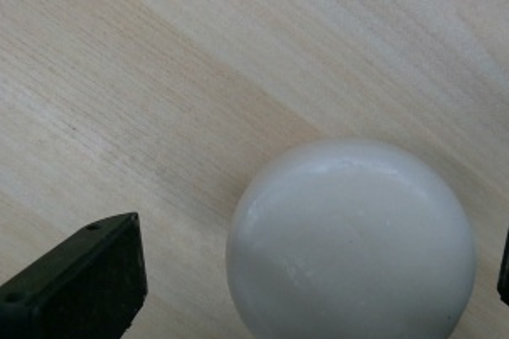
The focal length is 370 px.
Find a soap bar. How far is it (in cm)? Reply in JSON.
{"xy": [351, 255], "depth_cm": 9.2}
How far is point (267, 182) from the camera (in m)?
0.093
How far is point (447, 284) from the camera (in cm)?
9.4
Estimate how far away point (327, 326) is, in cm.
9.5
